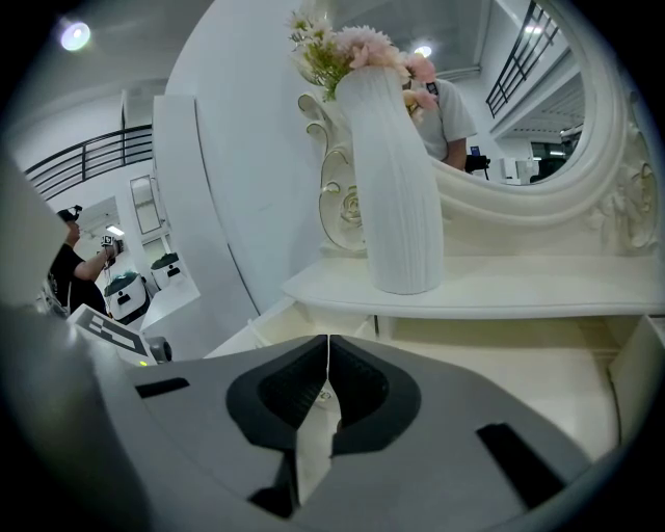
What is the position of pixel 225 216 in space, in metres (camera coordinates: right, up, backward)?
(-0.508, 0.217, -0.662)

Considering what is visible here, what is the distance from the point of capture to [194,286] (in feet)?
2.137

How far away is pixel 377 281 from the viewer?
0.593 feet

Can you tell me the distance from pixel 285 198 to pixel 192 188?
62.7 centimetres

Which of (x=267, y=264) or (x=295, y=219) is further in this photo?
(x=267, y=264)

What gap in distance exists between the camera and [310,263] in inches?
17.30

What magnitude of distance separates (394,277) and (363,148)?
140mm

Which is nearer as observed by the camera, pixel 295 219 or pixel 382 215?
pixel 382 215

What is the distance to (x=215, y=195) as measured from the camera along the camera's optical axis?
656 millimetres

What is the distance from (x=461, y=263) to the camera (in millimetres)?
176

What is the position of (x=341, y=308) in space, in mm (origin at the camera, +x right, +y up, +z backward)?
(12, -55, -181)

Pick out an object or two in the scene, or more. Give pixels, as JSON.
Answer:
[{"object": "person", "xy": [78, 260]}]

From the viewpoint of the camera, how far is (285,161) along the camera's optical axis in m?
0.342

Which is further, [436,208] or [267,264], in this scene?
[267,264]

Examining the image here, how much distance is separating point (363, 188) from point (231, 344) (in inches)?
14.67

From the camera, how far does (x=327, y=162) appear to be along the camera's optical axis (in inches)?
9.71

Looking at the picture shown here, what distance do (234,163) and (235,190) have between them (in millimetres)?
104

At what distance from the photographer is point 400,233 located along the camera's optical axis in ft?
0.460
